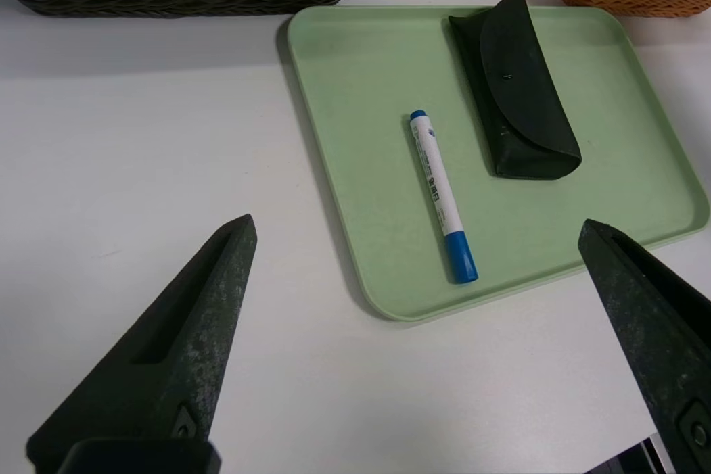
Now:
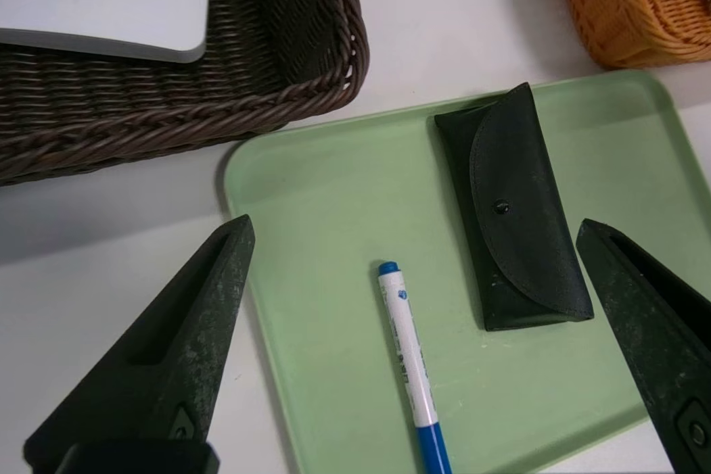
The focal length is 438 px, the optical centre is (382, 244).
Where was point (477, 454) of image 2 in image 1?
[493, 267]
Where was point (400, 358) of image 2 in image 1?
[431, 180]
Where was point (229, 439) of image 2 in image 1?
[290, 231]
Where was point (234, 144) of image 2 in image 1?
[290, 15]
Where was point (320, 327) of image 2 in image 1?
[364, 155]
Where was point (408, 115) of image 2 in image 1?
[428, 13]
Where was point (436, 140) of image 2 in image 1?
[450, 34]
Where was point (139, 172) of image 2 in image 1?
[214, 24]
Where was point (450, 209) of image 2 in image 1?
[463, 86]
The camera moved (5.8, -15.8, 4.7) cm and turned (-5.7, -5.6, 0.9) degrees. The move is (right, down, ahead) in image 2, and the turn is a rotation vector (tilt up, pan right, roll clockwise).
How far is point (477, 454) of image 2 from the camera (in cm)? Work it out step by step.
Same point in image 1: (493, 267)
Lens distortion: small
Corrected for the turn = (493, 267) rotated by (5.7, 5.6, -0.9) degrees = (540, 221)
Parallax in y = 221 − 454 = -233 px
Pixels from centre = 221 − 244 = -23 px
Depth = (focal length × move down − pixels from centre × move ahead) ÷ parallax = (438 × (-15.8) − (-23) × 4.7) ÷ (-233) = (-6920.4 − (-108.1)) ÷ (-233) = -6812.3 ÷ (-233) = 29.2 cm
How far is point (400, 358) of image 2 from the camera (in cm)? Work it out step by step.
Same point in image 1: (431, 180)
Lens distortion: small
Corrected for the turn = (431, 180) rotated by (5.7, 5.6, -0.9) degrees = (475, 132)
Parallax in y = 132 − 358 = -226 px
Pixels from centre = 132 − 244 = -112 px
Depth = (focal length × move down − pixels from centre × move ahead) ÷ parallax = (438 × (-15.8) − (-112) × 4.7) ÷ (-226) = (-6920.4 − (-526.4)) ÷ (-226) = -6394 ÷ (-226) = 28.3 cm
